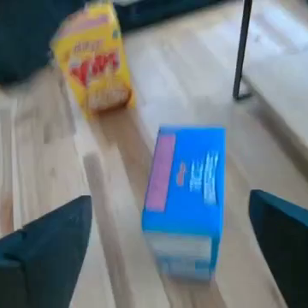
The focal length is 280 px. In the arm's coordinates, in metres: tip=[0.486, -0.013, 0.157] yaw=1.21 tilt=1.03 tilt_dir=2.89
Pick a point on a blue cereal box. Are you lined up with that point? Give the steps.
Blue cereal box: at (187, 201)
Going straight down, the gripper lands at: (190, 292)
Offset right in the picture ~ 0.006 m
Offset up in the picture ~ 0.020 m
Picture right, in the arm's axes = (cos(yaw), sin(yaw)) = (cos(1.21), sin(1.21)) = (0.353, 0.936)
Picture up, in the arm's axes = (-sin(yaw), cos(yaw)) = (-0.936, 0.353)
Move = offset right * picture right + offset up * picture up = 0.006 * (0.353, 0.936) + 0.020 * (-0.936, 0.353) = (-0.017, 0.013) m
Goal = tip + move = (0.486, -0.013) + (-0.017, 0.013) = (0.469, 0.000) m
Length of the move = sqrt((-0.017)**2 + 0.013**2) = 0.021 m
Lined up (within 0.02 m)? 0.021 >= 0.02, so no
